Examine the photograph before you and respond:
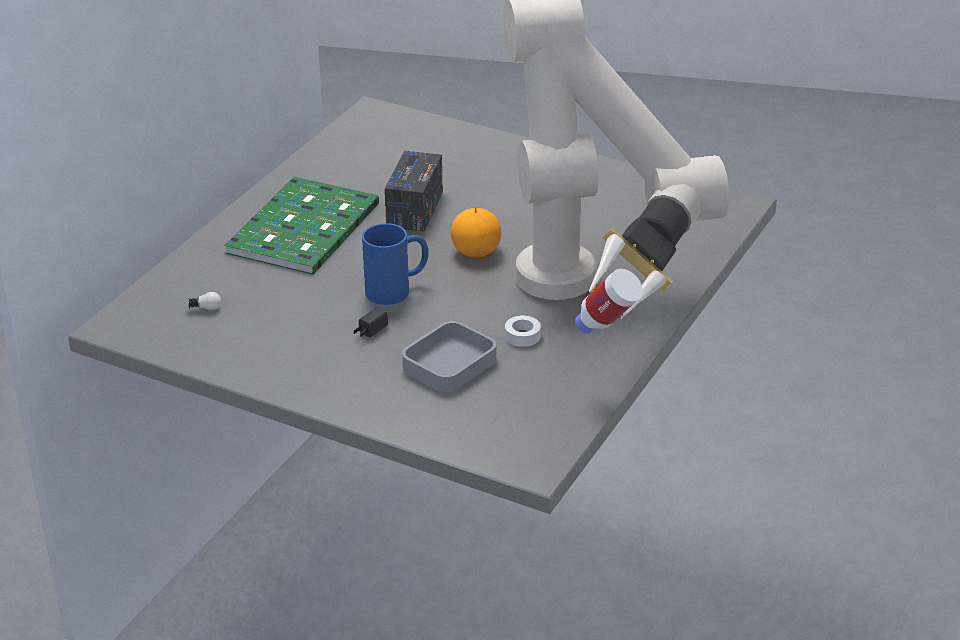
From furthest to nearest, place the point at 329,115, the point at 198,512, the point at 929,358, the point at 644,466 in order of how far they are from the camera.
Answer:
the point at 329,115 > the point at 929,358 > the point at 644,466 > the point at 198,512

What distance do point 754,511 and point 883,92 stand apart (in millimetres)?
1803

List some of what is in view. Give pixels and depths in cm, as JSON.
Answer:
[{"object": "book", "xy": [302, 225], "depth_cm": 287.1}]

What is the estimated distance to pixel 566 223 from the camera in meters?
2.667

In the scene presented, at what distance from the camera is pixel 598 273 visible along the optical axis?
2.469 metres

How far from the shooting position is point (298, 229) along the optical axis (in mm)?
2862

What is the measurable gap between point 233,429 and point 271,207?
61.1cm

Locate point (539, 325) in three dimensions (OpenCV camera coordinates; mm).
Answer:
(88, 8, 2630)

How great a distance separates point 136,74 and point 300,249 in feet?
1.236

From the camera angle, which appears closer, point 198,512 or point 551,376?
point 551,376

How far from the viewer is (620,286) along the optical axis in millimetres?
2403

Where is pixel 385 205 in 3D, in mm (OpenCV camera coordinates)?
(-152, -185, 2869)

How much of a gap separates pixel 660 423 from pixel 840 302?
62.3 cm

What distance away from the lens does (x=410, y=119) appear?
125.62 inches

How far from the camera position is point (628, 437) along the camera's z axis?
364.3 cm

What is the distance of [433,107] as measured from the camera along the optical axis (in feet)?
15.786

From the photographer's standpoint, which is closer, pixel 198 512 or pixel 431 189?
pixel 431 189

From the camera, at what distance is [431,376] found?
8.295ft
